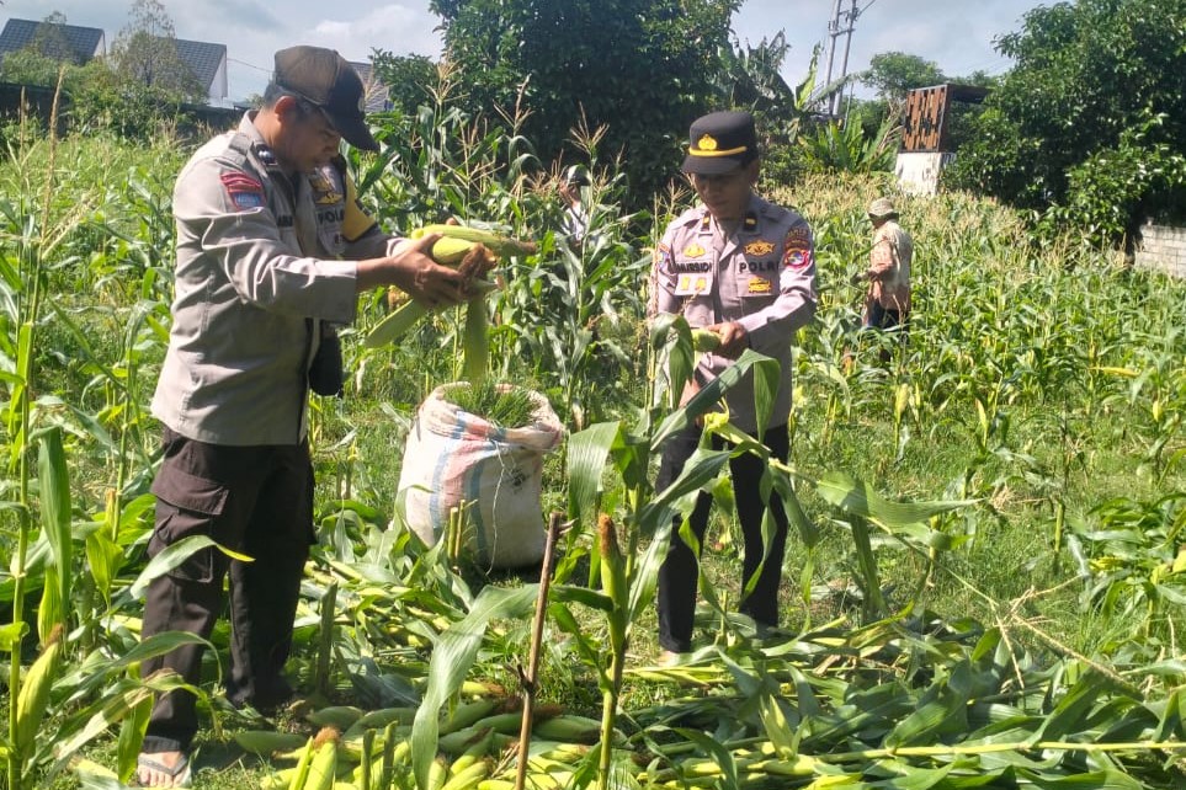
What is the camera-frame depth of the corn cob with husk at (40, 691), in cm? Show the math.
Opposite edges: (56, 627), (20, 757)
Real size across the line of sight ≈ 26.7 cm
Size in the image = √((56 - 20)² + (757 - 627)²) = 135 px
Focal length ≈ 1000 px
Distance = focal length × real size / size in the image = 1000 × 26.7 / 135 = 197.8 cm
